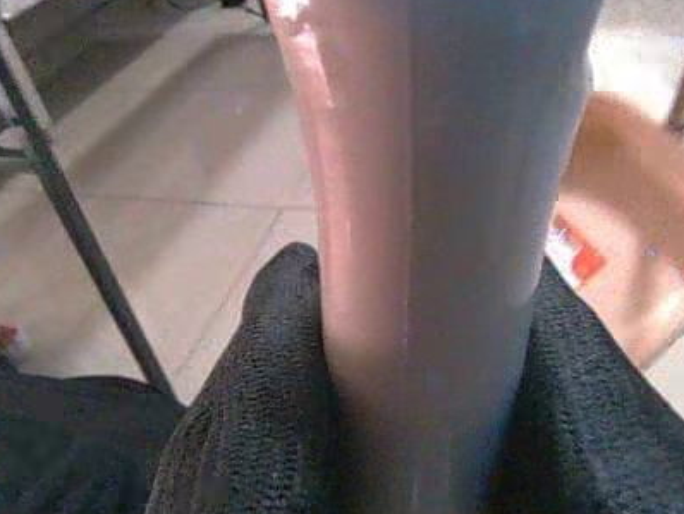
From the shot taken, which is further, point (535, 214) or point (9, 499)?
point (9, 499)

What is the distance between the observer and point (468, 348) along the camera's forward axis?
0.061m

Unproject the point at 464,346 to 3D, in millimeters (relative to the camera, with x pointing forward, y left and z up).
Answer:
(61, -11, -8)

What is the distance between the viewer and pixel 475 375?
63 mm

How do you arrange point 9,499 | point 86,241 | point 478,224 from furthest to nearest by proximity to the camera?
point 86,241 → point 9,499 → point 478,224

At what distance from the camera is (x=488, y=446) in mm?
69

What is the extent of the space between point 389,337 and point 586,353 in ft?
0.060

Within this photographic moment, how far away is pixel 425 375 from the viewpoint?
0.062 m

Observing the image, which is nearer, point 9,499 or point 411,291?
point 411,291

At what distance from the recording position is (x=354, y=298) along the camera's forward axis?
6.1cm

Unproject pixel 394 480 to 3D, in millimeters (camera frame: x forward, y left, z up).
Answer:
(70, -5, -22)

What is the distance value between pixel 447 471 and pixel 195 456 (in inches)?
0.98

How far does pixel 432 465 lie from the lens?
0.224ft

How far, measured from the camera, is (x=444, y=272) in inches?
2.24

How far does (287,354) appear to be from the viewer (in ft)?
0.214

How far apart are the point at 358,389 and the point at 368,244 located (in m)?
0.016

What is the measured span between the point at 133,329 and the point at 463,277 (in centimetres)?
93.0

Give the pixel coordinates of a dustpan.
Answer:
(647, 220)
